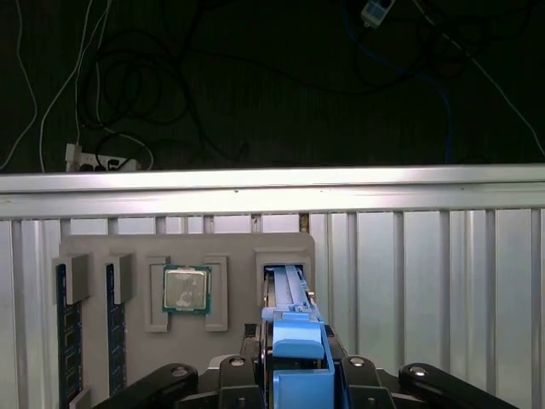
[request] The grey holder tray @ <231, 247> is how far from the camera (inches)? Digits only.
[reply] 10.7
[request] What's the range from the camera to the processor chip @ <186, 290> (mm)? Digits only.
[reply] 261
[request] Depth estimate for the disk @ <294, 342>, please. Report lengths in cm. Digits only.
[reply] 12.0
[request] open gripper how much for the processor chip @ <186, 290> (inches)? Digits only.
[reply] 1.4
